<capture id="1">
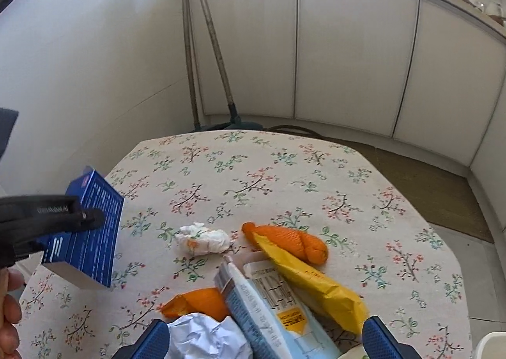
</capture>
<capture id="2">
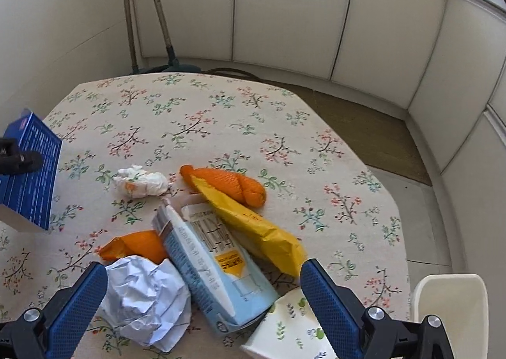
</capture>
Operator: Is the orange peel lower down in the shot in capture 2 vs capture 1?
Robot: no
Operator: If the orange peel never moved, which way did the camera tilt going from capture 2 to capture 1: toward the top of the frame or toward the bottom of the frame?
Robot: toward the top of the frame
